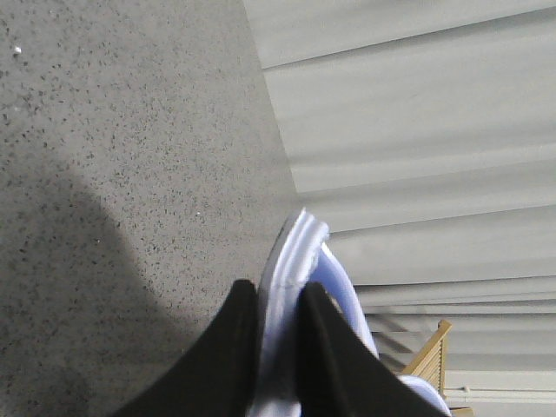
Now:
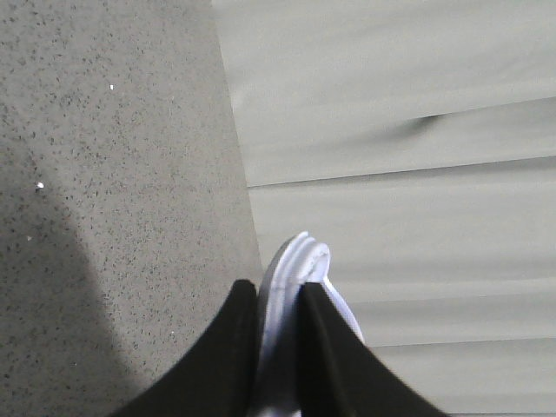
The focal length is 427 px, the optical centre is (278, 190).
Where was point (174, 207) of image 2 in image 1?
[182, 85]
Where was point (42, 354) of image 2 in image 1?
[60, 229]
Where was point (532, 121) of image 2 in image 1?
out of view
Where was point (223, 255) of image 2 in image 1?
[242, 140]
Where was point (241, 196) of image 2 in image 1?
[255, 78]
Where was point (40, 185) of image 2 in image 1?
[21, 50]
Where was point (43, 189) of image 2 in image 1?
[25, 55]
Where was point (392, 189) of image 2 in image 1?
[420, 56]
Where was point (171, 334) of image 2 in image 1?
[196, 214]
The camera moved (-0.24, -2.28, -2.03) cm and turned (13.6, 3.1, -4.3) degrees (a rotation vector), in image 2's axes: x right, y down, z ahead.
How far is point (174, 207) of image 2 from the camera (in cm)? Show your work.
In image 1: (182, 85)
Lens distortion: small
Corrected for the turn = (182, 85) rotated by (-13.6, -3.1, 4.3) degrees = (165, 180)
Parallax in y = 180 - 207 = -27 px
Pixels from centre = 180 - 190 = -10 px
Depth = (focal length * move down - pixels from centre * move ahead) / parallax = (427 * (-2.28) - (-10) * (-2.03)) / (-27) = (-973.56 - 20.3) / (-27) = -993.86 / (-27) = 36.8 cm
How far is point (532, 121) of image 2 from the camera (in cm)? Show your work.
In image 1: out of view, so can't triangulate
Depth: about 55.8 cm
